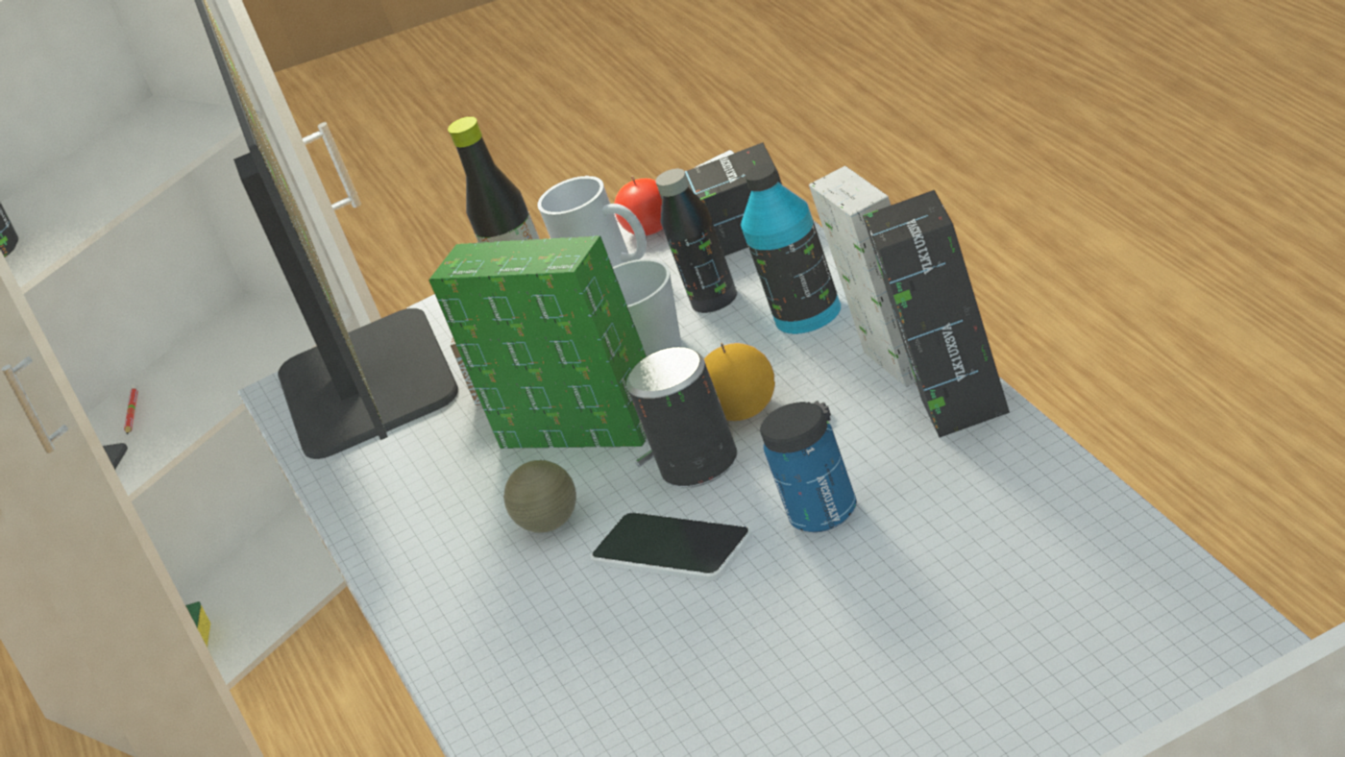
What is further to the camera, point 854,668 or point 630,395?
point 630,395

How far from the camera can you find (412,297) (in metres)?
4.301

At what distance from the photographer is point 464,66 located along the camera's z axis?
4.993 meters

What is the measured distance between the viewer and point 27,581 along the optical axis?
11.025ft

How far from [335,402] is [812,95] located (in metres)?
1.847

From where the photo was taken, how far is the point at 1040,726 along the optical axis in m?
2.036

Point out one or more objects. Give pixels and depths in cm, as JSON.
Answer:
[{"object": "jar", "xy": [807, 467], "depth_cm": 228.9}, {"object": "bottle", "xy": [788, 255], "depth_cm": 256.6}]

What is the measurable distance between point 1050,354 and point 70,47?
1.353 m

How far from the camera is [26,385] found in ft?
9.829

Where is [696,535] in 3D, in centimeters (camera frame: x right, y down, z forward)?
(2.2, 13.9, 237.2)

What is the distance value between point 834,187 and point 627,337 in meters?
0.246

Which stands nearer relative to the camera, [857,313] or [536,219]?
[857,313]

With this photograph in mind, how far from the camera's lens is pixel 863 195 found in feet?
7.883

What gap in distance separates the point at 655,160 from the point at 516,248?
1.944 metres

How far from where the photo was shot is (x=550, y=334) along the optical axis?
98.08 inches

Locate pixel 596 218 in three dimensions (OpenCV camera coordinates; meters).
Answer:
(-0.079, -0.165, 2.763)

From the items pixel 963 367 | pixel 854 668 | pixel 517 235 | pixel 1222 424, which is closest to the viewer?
pixel 854 668

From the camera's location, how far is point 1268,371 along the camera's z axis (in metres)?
3.411
